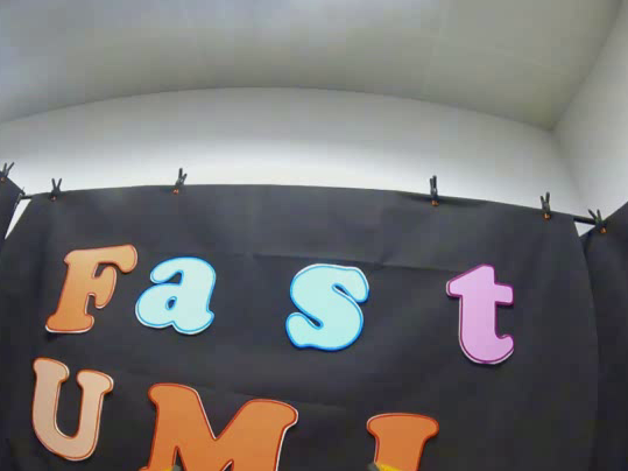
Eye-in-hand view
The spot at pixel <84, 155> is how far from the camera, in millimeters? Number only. 2159
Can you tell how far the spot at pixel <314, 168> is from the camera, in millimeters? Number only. 2163
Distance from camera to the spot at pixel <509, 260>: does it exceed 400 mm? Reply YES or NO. YES
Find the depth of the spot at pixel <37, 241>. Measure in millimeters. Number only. 991
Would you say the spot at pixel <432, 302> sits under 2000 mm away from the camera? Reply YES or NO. YES
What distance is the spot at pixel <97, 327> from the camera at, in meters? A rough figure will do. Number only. 0.86
